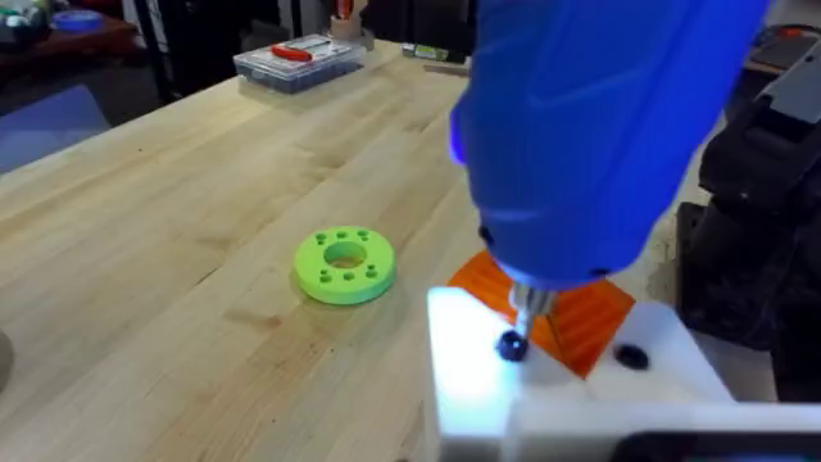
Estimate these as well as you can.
For this image, determine the depth of the bright green disc. Use m. Round it.
about 0.43m
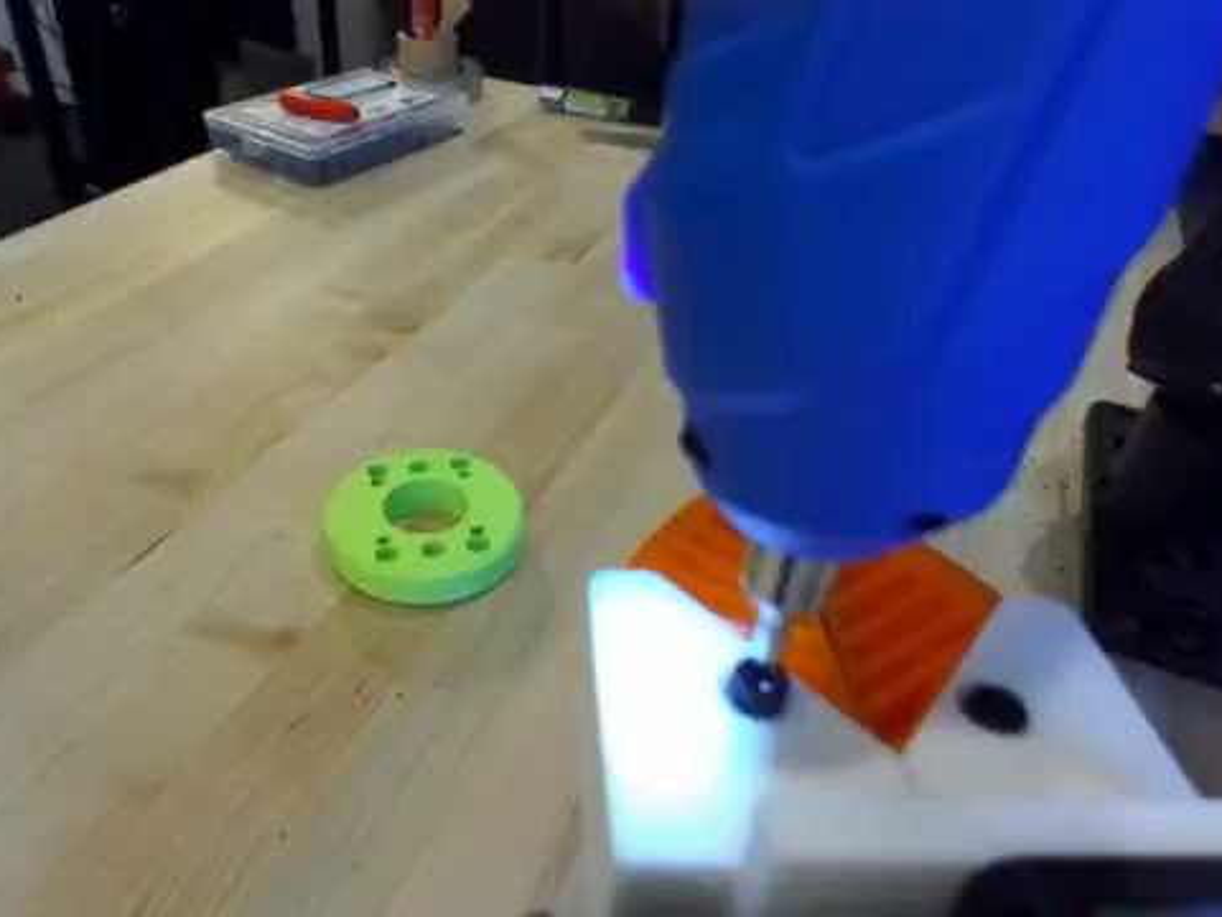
For this image, determine the depth of the bright green disc. Use m. Round it.
about 0.43m
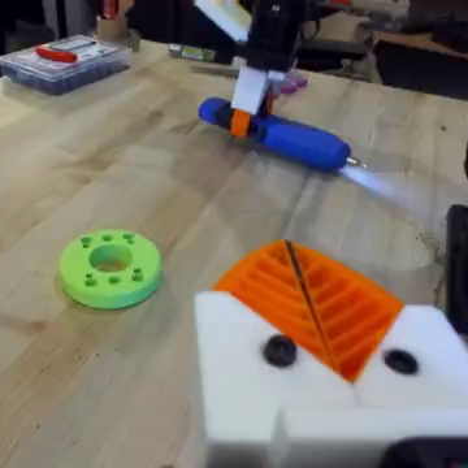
For this image, determine the depth of the bright green disc. Use m. Round it.
about 0.43m
